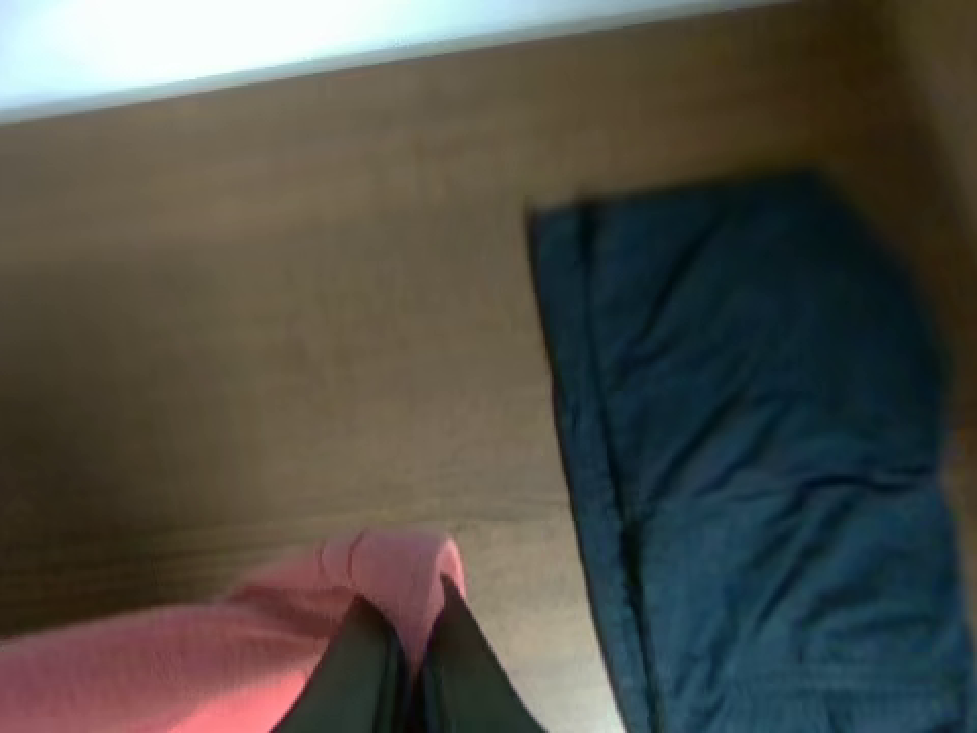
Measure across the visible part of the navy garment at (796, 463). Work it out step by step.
Physical size ≈ 28.0 cm
Edge pixels: (573, 496), (941, 443)
Size in the image = √((941 − 573)² + (496 − 443)²) = 372 px
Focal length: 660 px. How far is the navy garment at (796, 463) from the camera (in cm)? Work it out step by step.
Distance from the camera = focal length × physical size ÷ size in the image = 660 × 28.0 ÷ 372 = 49.7 cm
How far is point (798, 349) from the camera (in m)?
0.51
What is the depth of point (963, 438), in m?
0.50
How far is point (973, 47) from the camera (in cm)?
53.6
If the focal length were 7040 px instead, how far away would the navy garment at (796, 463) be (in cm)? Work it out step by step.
Distance from the camera = focal length × physical size ÷ size in the image = 7040 × 28.0 ÷ 372 = 529.9 cm
